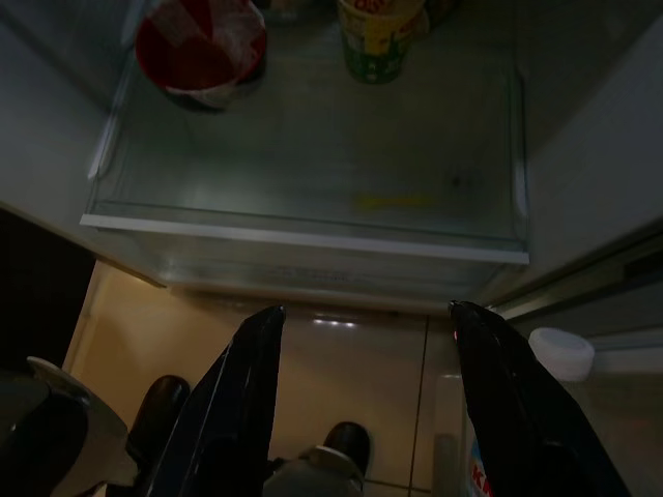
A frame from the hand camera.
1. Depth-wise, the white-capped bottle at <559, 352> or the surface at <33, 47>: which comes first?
The white-capped bottle at <559, 352>.
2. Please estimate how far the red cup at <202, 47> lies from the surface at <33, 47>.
0.131 m.
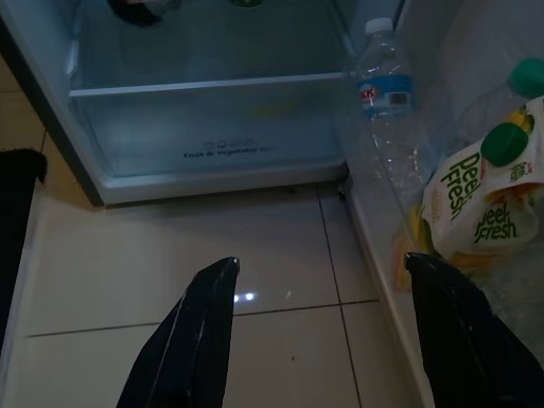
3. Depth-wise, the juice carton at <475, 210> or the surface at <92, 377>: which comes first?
The juice carton at <475, 210>.
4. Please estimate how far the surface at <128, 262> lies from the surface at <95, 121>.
0.247 m.
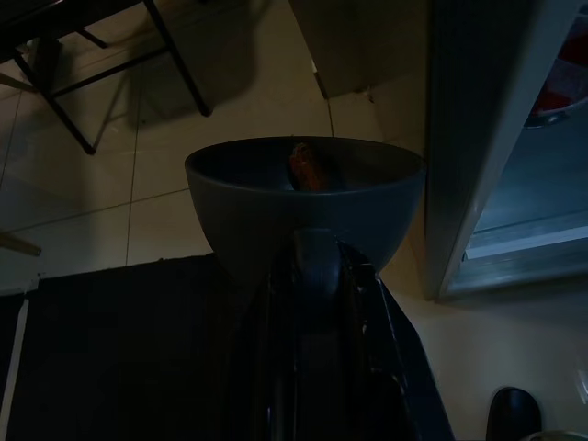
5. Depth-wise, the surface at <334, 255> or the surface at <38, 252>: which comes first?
The surface at <334, 255>.
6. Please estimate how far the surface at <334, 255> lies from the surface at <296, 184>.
0.140 m.
